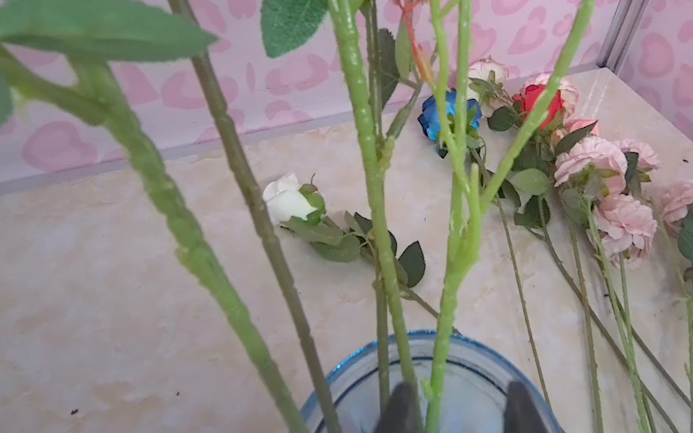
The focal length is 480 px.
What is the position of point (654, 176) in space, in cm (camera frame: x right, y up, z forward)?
(40.4, 4.5, 56.0)

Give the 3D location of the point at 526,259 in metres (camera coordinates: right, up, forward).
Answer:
(0.190, -0.042, 0.488)

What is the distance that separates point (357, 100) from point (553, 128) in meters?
0.427

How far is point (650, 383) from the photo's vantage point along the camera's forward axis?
0.406m

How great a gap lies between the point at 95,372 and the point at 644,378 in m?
0.448

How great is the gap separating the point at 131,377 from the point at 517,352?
12.10 inches

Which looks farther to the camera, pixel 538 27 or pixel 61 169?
pixel 538 27

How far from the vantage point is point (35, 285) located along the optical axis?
0.481 m

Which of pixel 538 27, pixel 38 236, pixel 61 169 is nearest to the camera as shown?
pixel 38 236

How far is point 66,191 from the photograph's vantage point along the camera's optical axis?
54.5 cm

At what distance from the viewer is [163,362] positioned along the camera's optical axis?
436 mm

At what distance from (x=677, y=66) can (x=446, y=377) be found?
717 mm

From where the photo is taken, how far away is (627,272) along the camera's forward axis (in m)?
0.474

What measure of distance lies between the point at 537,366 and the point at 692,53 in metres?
0.544

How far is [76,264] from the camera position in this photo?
1.618 feet

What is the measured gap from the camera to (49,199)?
1.767ft

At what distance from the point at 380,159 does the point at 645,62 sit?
764 millimetres

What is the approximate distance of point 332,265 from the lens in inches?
19.16

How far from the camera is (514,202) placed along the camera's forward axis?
532 mm

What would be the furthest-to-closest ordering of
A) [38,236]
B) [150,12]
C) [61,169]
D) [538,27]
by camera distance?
[538,27] → [61,169] → [38,236] → [150,12]

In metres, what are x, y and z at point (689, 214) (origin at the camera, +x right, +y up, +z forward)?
(0.379, -0.002, 0.468)

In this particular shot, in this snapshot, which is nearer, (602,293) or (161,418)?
(161,418)

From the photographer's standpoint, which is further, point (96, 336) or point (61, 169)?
point (61, 169)
